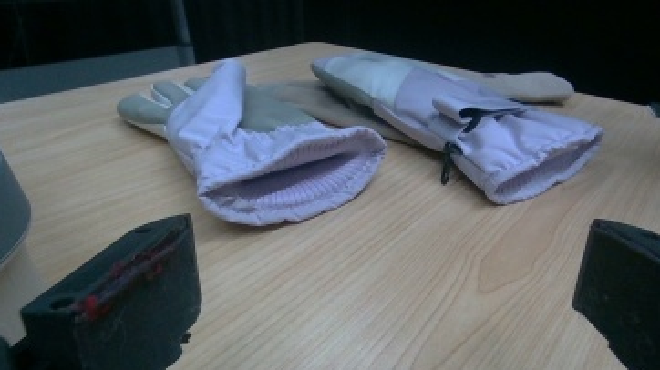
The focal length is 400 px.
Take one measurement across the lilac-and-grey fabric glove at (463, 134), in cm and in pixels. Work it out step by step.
Physical span ≈ 21.4 cm
Opposite edges: (326, 85), (573, 174)
Apparent span = sqrt((573 - 326)^2 + (174 - 85)^2) = 263 px
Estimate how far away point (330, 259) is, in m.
0.202
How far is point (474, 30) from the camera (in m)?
0.566
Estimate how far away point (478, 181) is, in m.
0.247
